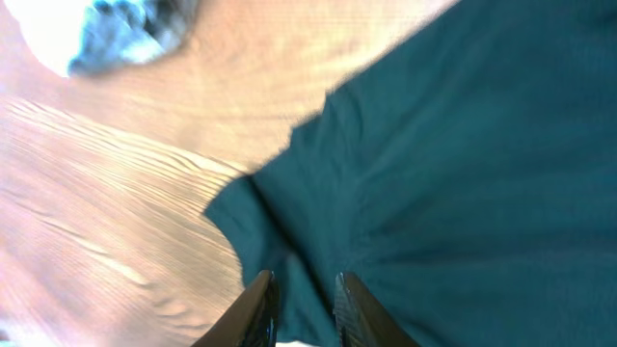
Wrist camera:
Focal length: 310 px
Give the 3D distance separating the spot at pixel 68,284 and the spot at pixel 366,161. [millimetres] A rough figure will do.
approx 483 millimetres
Tell me how far into the scene the spot at pixel 238,242 sits, measured from the camera. [millimetres] A rough figure will do.
Estimated at 293 millimetres.
Is the spot at pixel 24,117 less than 760 millimetres away from where the picture was taken?
Yes.
what depth is the spot at pixel 190,182 at
[millimetres] A rough figure will do.
I'd estimate 331 millimetres.
Distance of the spot at pixel 68,284 from the lens in millimetres? A rough figure will do.
Somewhere near 455 millimetres.
Out of the spot at pixel 366,161 and the spot at pixel 120,20, which is closer in?
The spot at pixel 366,161, I think.
